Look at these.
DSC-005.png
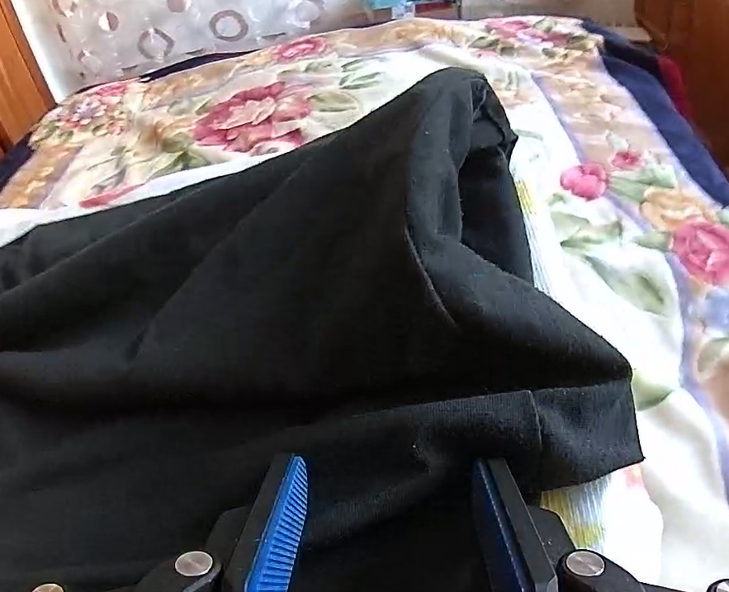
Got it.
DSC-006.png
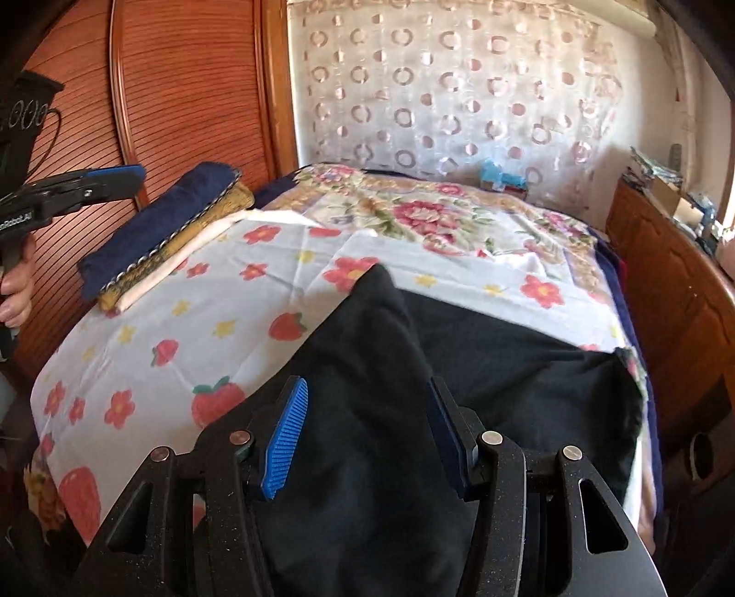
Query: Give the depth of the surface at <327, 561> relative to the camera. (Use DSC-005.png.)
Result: approximately 13.0 centimetres
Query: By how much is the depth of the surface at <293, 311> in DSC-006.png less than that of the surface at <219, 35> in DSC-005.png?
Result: 145.3 centimetres
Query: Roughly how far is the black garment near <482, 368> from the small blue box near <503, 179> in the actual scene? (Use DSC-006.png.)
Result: approximately 170.7 centimetres
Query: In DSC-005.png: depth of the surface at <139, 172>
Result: approximately 92.0 centimetres
